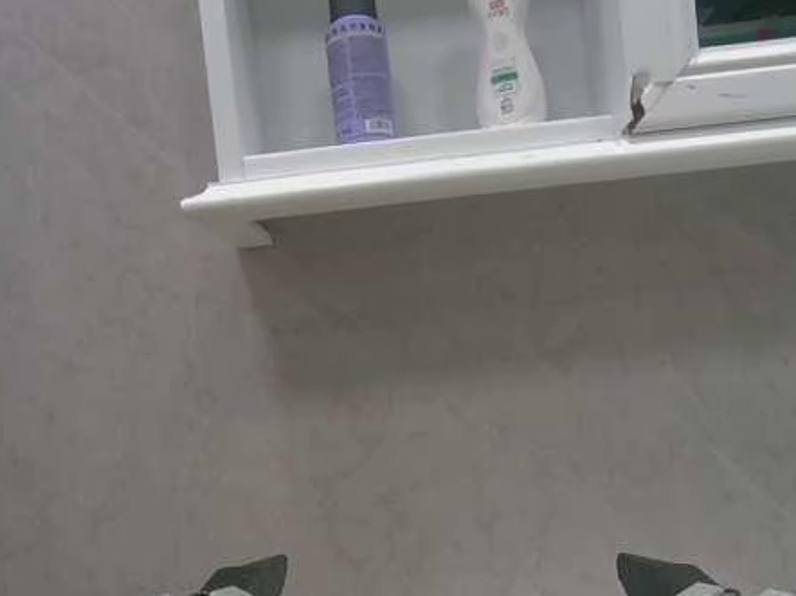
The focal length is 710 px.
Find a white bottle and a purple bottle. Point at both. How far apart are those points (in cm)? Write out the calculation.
White bottle: at (512, 90), depth ≈ 49.6 cm
Purple bottle: at (355, 53), depth ≈ 49.8 cm
Difference in the image plane ≈ 11.4 cm
Depth difference = 49.8 − 49.6 = 0.2 cm
Straight-line distance = √(difference in the image plane² + depth difference²) = √(11.4² + 0.2²) = 11.4 cm
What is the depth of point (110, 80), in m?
0.586
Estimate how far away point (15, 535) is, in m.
0.613
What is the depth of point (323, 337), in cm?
59.5
